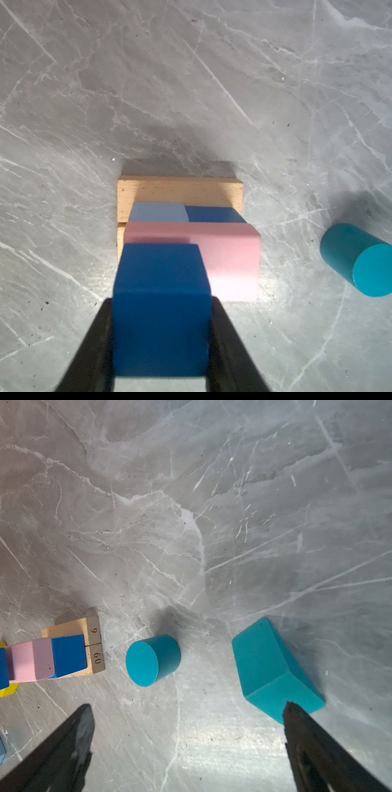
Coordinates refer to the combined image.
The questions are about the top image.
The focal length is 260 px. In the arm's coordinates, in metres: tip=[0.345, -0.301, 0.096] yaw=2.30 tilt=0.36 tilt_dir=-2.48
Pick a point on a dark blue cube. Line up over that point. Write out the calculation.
Dark blue cube: at (161, 310)
Spot straight below the gripper: (158, 314)
Gap right in the picture ≈ 0.000 m
Gap up in the picture ≈ 0.011 m
Picture right, in the arm's axes = (cos(yaw), sin(yaw)) = (cos(2.30), sin(2.30)) = (-0.666, 0.746)
Picture up, in the arm's axes = (-sin(yaw), cos(yaw)) = (-0.746, -0.666)
Move = gap right × picture right + gap up × picture up = 0.000 × (-0.666, 0.746) + 0.011 × (-0.746, -0.666) = (-0.008, -0.007) m
New position = tip + move = (0.345, -0.301) + (-0.008, -0.007) = (0.337, -0.308) m
Length of the move = √((-0.008)² + (-0.007)²) = 0.011 m
Lined up to begin with (within 0.02 m)? 0.011 < 0.02, so yes
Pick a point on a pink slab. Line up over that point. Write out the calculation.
Pink slab: at (229, 257)
Spot straight below the gripper: (158, 314)
Gap right in the picture ≈ 0.031 m
Gap up in the picture ≈ 0.010 m
Picture right, in the arm's axes = (cos(yaw), sin(yaw)) = (cos(2.30), sin(2.30)) = (-0.666, 0.746)
Picture up, in the arm's axes = (-sin(yaw), cos(yaw)) = (-0.746, -0.666)
Move = gap right × picture right + gap up × picture up = 0.031 × (-0.666, 0.746) + 0.010 × (-0.746, -0.666) = (-0.028, 0.016) m
New position = tip + move = (0.345, -0.301) + (-0.028, 0.016) = (0.317, -0.285) m
Length of the move = √((-0.028)² + 0.016²) = 0.032 m
Lined up to begin with (within 0.02 m)? 0.032 ≥ 0.02, so no
